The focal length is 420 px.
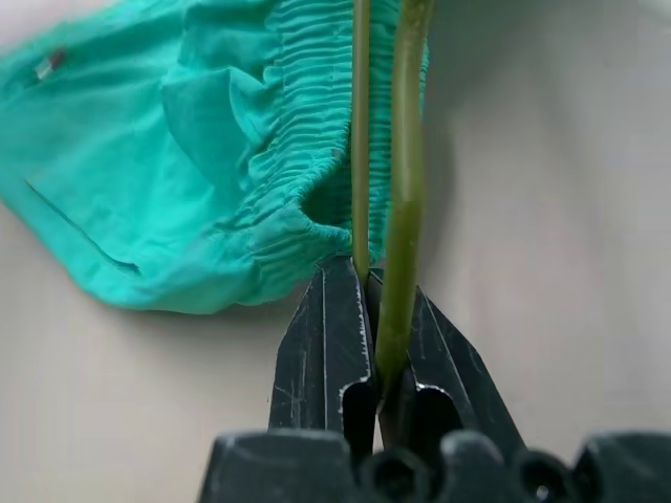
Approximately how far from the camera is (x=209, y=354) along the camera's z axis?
14.5 cm

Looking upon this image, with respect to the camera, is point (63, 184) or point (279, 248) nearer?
point (279, 248)

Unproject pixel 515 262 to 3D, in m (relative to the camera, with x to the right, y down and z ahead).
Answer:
(0.063, 0.005, 0.141)

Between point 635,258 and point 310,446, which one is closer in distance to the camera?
point 310,446

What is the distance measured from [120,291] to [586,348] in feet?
0.52

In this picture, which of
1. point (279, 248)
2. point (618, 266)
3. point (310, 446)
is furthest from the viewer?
point (618, 266)

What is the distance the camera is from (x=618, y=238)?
139mm

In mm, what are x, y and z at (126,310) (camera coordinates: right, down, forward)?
(-83, 26, 168)

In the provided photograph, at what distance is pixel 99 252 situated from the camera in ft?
0.54

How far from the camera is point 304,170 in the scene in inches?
4.22

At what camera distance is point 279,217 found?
0.332 feet

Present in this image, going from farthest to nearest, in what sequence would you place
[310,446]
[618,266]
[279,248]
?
[618,266] > [279,248] > [310,446]

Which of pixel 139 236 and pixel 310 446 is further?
pixel 139 236

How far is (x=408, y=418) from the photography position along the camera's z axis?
2.45 inches

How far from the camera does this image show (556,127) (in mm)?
167

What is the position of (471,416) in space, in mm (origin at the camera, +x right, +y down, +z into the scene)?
(19, 23, 56)

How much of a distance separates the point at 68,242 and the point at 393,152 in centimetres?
17.0

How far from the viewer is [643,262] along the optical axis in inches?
5.24

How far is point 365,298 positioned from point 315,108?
0.197 ft

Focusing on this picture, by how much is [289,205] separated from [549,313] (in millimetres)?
89

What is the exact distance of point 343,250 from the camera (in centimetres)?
9.8

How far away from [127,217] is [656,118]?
0.704 ft

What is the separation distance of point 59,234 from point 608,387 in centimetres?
21.3
